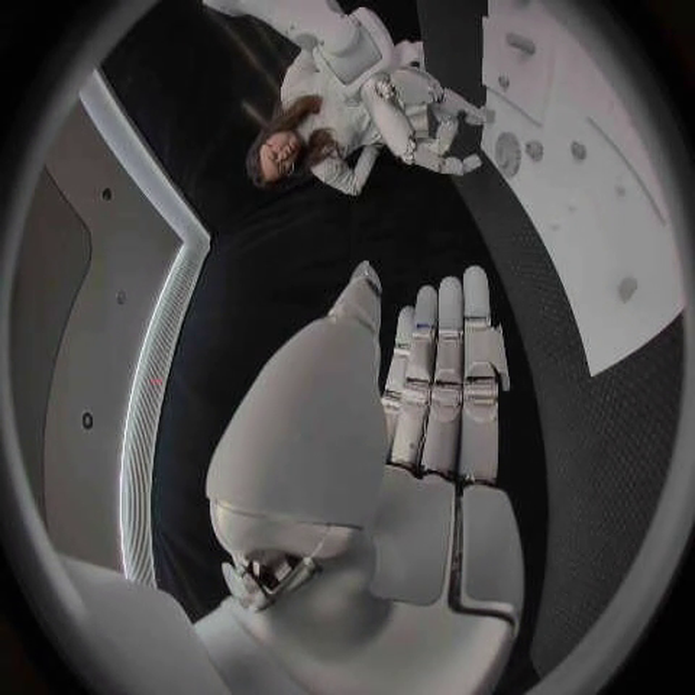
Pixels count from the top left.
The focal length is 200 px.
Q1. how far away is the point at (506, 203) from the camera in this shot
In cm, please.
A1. 27.7 centimetres.

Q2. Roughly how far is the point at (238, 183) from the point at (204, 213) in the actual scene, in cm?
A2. 37.0 centimetres.

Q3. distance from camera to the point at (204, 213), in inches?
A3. 49.1 inches.

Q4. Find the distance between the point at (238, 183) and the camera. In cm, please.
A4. 119.2 centimetres.

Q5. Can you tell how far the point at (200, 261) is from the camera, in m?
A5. 1.312 metres.

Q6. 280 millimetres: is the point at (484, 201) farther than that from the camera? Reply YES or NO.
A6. YES.

